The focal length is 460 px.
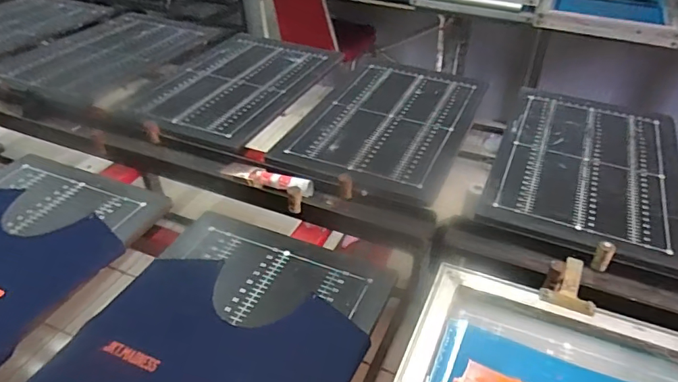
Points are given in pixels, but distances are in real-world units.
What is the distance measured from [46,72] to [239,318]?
43.06 inches

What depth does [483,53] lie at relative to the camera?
88.01 inches

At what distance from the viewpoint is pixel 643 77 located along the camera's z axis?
2.041 meters

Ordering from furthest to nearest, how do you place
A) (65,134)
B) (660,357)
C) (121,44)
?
1. (121,44)
2. (65,134)
3. (660,357)

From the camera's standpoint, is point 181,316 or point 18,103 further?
point 18,103

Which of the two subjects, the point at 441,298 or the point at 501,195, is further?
the point at 501,195

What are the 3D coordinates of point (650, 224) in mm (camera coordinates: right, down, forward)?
(588, 64, 826)

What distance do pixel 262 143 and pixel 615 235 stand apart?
2.494 ft

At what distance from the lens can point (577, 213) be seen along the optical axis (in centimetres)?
86.1

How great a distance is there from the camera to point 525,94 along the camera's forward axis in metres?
1.242

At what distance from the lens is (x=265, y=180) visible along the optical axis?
943 mm

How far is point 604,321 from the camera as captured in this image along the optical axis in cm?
64.4

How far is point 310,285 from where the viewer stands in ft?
2.492

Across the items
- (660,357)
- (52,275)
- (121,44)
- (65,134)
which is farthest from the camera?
(121,44)

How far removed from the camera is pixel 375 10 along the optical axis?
233.0cm

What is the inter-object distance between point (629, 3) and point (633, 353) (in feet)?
4.877

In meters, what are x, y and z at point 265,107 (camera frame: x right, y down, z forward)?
(-0.183, -0.209, 1.209)

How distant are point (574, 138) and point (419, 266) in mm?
556

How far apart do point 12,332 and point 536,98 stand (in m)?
1.202

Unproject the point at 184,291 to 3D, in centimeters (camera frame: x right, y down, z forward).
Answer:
(-24.5, 16.1, 75.9)

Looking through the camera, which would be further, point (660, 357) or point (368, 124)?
point (368, 124)

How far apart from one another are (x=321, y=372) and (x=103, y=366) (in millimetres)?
296

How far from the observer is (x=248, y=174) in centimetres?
94.4
